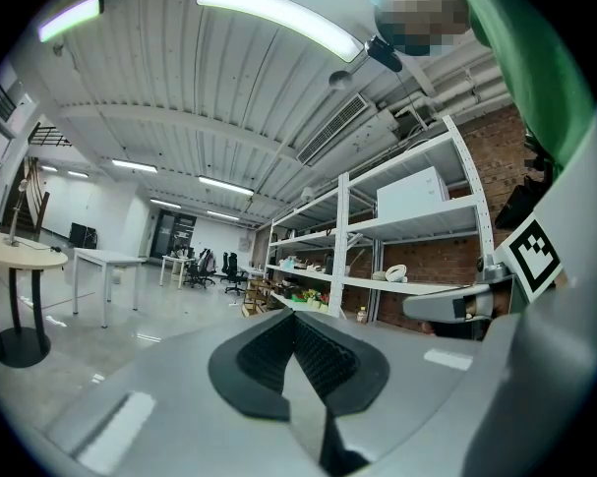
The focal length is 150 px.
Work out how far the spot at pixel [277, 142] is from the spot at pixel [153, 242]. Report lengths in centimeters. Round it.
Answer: 630 centimeters
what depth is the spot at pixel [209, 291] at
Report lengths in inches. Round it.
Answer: 139 inches
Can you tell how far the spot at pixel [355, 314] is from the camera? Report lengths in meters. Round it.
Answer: 1.59 meters
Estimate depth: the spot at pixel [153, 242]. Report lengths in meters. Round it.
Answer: 4.48 meters
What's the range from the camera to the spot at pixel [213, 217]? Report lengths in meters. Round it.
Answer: 5.34 meters
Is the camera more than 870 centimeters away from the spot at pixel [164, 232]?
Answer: no
